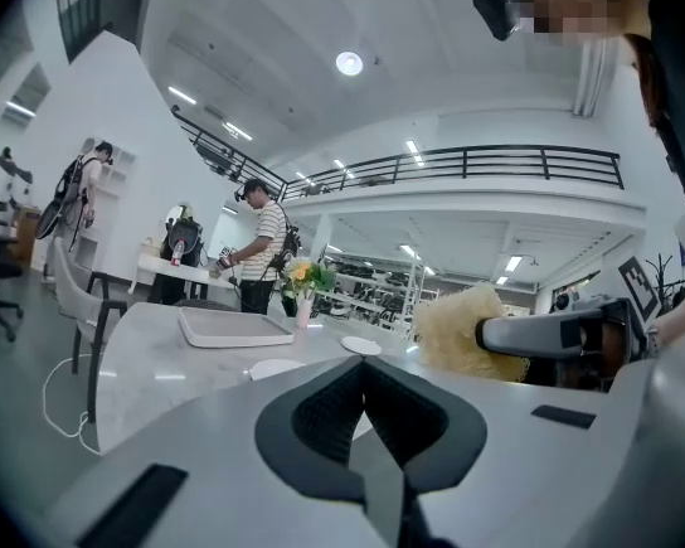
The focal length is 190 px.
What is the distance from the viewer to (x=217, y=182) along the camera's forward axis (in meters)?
3.074

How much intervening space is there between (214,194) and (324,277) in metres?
3.566

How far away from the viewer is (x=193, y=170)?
8.608 ft

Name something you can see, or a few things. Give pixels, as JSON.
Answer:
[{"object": "plate", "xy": [276, 369]}]

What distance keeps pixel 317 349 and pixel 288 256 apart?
1.026 metres

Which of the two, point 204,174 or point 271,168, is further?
point 271,168

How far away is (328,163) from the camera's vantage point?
5120mm

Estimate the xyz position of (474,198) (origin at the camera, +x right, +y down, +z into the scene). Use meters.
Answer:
(1.804, -1.039, 2.151)

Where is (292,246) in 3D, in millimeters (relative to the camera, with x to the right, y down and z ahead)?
(-407, -224, 1528)

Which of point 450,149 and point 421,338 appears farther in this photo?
point 450,149

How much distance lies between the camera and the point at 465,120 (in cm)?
265.8

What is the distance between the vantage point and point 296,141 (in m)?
5.180

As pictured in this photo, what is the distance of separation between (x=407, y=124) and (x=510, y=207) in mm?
2980

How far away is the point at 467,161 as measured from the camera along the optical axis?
2.417 meters

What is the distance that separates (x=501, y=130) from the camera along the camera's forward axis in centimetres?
223.5

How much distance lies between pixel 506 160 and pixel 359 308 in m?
3.547

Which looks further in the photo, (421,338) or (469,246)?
(469,246)

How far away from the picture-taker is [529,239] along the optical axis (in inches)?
106.71
